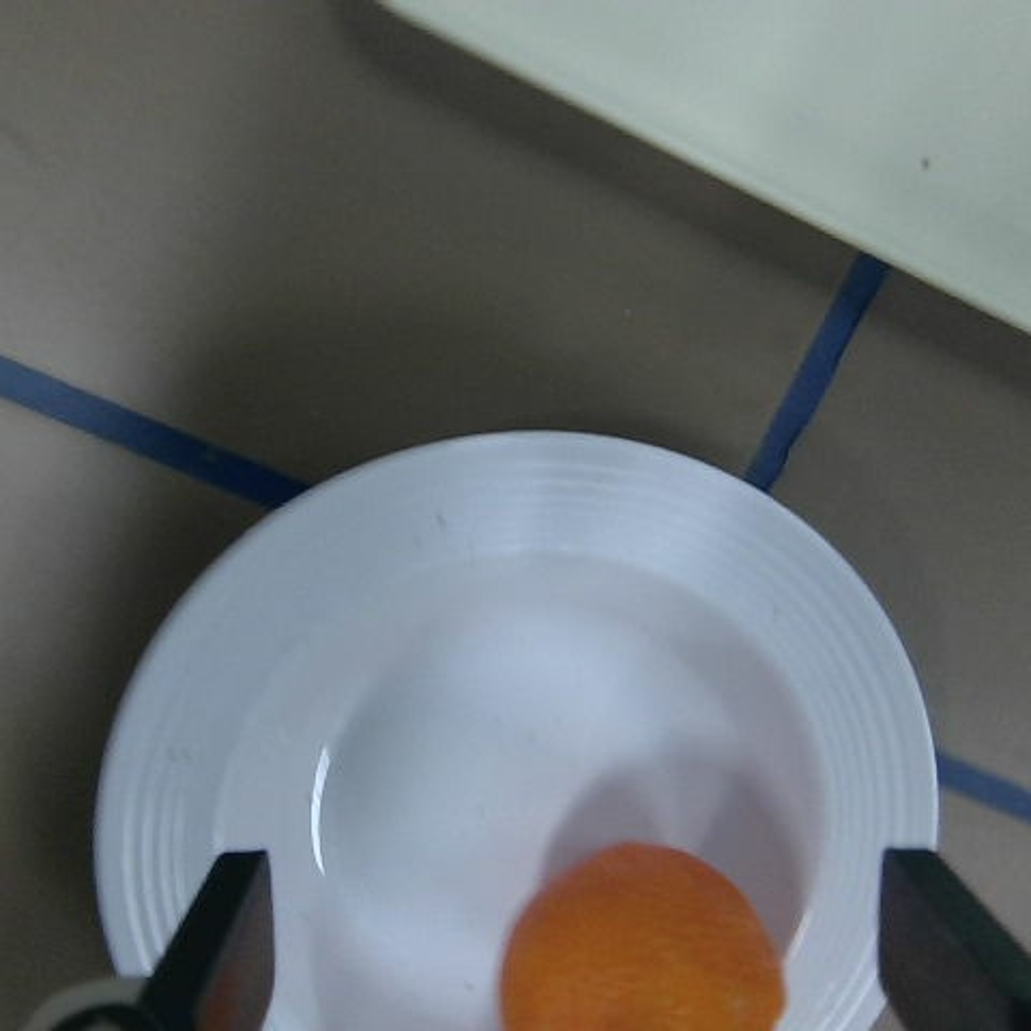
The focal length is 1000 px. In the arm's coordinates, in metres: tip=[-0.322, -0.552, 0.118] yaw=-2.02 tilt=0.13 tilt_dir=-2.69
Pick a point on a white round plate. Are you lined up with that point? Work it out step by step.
White round plate: pixel (497, 656)
Spot straight below the gripper: (492, 653)
Error right in the image: about 0.002 m
Error up in the image: about -0.001 m
Image right, in the arm's axes = (cos(yaw), sin(yaw)) = (cos(-2.02), sin(-2.02)) = (-0.434, -0.901)
Image up, in the arm's axes = (-sin(yaw), cos(yaw)) = (0.901, -0.434)
Move = error right * image right + error up * image up = 0.002 * (-0.434, -0.901) + (-0.001) * (0.901, -0.434) = (-0.002, -0.001) m
Target = tip + move = (-0.322, -0.552) + (-0.002, -0.001) = (-0.324, -0.553) m
Length of the move = sqrt((-0.002)^2 + (-0.001)^2) = 0.002 m
Lined up (within 0.02 m)? 0.002 < 0.02, so yes
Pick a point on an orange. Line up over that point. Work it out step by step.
Orange: pixel (641, 939)
Spot straight below the gripper: (492, 653)
Error right in the image: about 0.032 m
Error up in the image: about -0.061 m
Image right, in the arm's axes = (cos(yaw), sin(yaw)) = (cos(-2.02), sin(-2.02)) = (-0.434, -0.901)
Image up, in the arm's axes = (-sin(yaw), cos(yaw)) = (0.901, -0.434)
Move = error right * image right + error up * image up = 0.032 * (-0.434, -0.901) + (-0.061) * (0.901, -0.434) = (-0.069, -0.002) m
Target = tip + move = (-0.322, -0.552) + (-0.069, -0.002) = (-0.391, -0.554) m
Length of the move = sqrt((-0.069)^2 + (-0.002)^2) = 0.069 m
Lined up before moving (within 0.02 m)? 0.069 >= 0.02, so no
